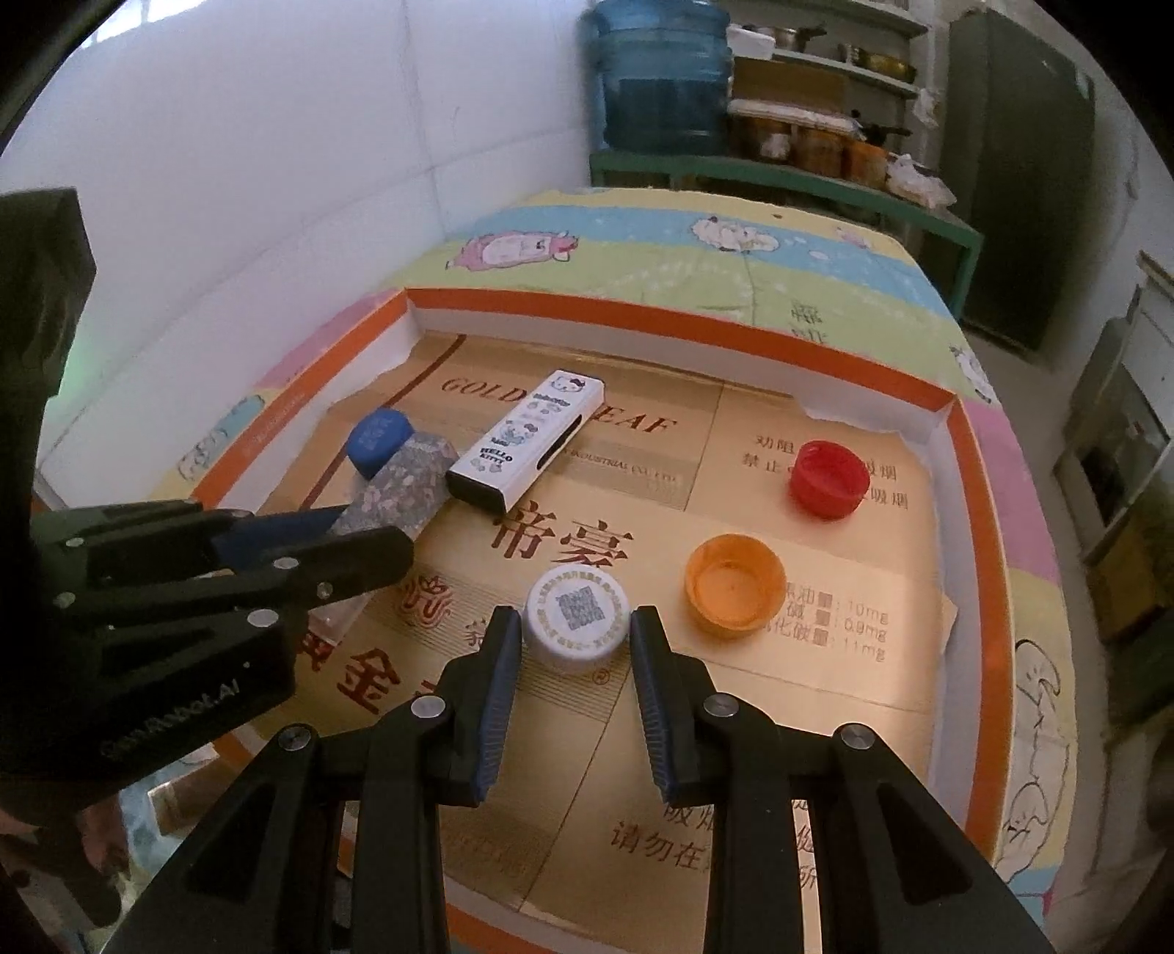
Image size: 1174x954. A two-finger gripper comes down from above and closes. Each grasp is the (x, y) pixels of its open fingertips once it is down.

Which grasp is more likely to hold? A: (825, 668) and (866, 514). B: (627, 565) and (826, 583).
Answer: B

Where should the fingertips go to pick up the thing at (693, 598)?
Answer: [[654, 560], [808, 628]]

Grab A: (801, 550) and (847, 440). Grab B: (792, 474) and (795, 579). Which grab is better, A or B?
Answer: A

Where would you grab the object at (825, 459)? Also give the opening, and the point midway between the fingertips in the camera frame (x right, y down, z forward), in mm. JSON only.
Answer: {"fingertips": [[767, 456], [883, 519]], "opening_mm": 53, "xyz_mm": [94, -6, 153]}

